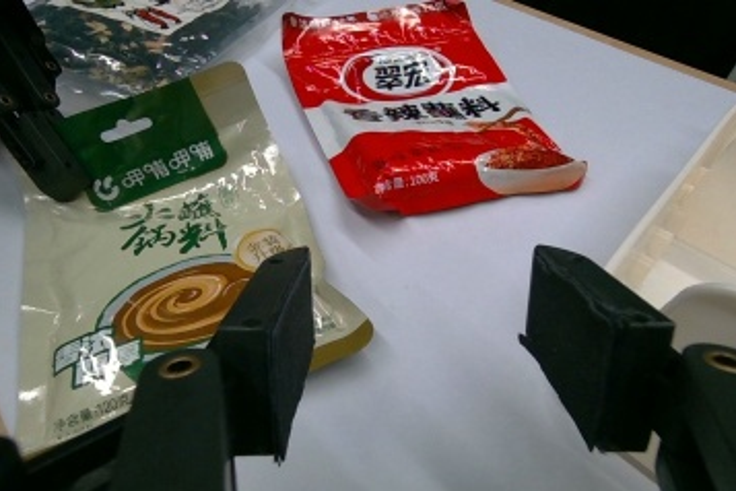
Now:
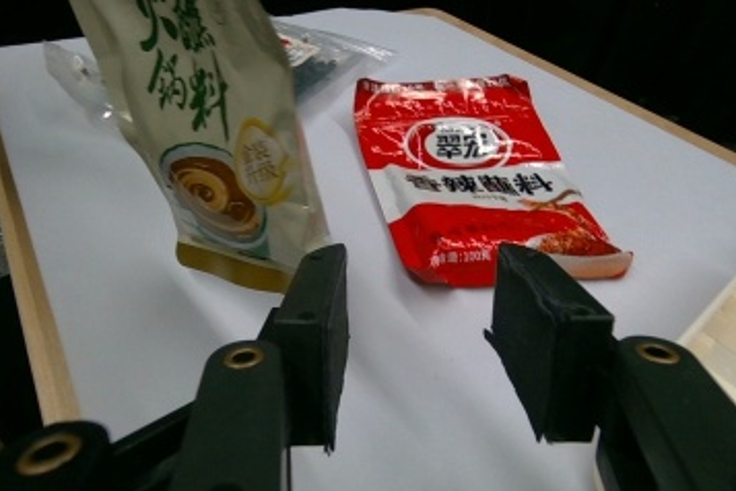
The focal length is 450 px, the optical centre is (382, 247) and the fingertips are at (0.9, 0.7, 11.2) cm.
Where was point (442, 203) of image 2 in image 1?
[383, 131]
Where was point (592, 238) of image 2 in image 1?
[543, 149]
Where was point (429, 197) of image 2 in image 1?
[370, 127]
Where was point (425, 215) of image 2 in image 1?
[366, 144]
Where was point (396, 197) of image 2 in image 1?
[335, 132]
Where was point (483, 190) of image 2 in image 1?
[427, 117]
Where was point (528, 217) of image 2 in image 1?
[476, 137]
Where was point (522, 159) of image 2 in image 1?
[467, 83]
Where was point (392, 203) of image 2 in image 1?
[332, 138]
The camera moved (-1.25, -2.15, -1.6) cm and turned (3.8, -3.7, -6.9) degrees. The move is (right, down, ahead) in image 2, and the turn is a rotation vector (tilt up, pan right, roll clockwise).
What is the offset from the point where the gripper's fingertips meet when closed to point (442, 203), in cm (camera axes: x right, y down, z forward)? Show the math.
Match in image 1: (383, 131)
Lens distortion: small
With the camera's turn undone = (383, 131) rotated by (-3.8, 3.7, 6.9) degrees = (424, 165)
Shift in y = 165 − 203 = -38 px
Pixels from centre = 165 − 247 = -82 px
Depth = (focal length × move down − pixels from centre × move ahead) ÷ shift = (450 × (-2.15) − (-82) × (-1.6)) ÷ (-38) = (-967.5 − 131.2) ÷ (-38) = -1098.7 ÷ (-38) = 28.9 cm
Right of the camera = (x − centre x) × depth ÷ focal length = (442 − 382) × 28.9 ÷ 450 = 3.9 cm
Down from the camera = (y − centre y) × depth ÷ focal length = (203 − 247) × 28.9 ÷ 450 = -2.8 cm
From the fingertips = (right, down, depth) − fingertips = (3.9, -2.8, 28.9) − (0.9, 0.7, 11.2) = (3.0, -3.5, 17.7) cm
If I closed now, would that point be between the fingertips? no
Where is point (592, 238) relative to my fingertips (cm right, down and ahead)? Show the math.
Match in image 1: (543, 149)
Lens distortion: small
With the camera's turn undone = (543, 149) rotated by (-3.8, 3.7, 6.9) degrees = (584, 200)
Shift in y = 200 − 238 = -38 px
Pixels from centre = 200 − 247 = -47 px
Depth = (focal length × move down − pixels from centre × move ahead) ÷ shift = (450 × (-2.15) − (-47) × (-1.6)) ÷ (-38) = (-967.5 − 75.2) ÷ (-38) = -1042.7 ÷ (-38) = 27.4 cm
Right of the camera = (x − centre x) × depth ÷ focal length = (592 − 382) × 27.4 ÷ 450 = 12.8 cm
Down from the camera = (y − centre y) × depth ÷ focal length = (238 − 247) × 27.4 ÷ 450 = -0.5 cm
From the fingertips = (right, down, depth) − fingertips = (12.8, -0.5, 27.4) − (0.9, 0.7, 11.2) = (11.9, -1.2, 16.2) cm
If I closed now, would that point be between the fingertips? no
